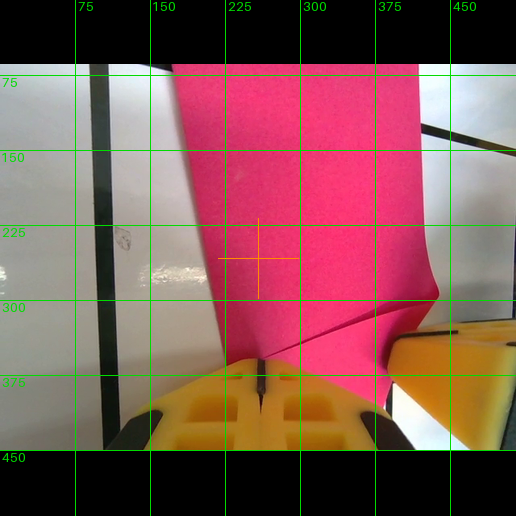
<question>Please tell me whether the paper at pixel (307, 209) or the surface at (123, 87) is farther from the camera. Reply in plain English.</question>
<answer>The paper at pixel (307, 209) lies farther out.</answer>
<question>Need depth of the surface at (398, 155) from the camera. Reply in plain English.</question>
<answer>5 in, roughly.</answer>
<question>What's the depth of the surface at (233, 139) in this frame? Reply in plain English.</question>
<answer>Roughly 3 in.</answer>
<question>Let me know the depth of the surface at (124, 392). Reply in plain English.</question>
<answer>Around 3 in.</answer>
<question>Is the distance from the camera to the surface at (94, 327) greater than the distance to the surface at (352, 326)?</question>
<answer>no</answer>
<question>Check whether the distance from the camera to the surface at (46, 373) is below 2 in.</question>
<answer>no</answer>
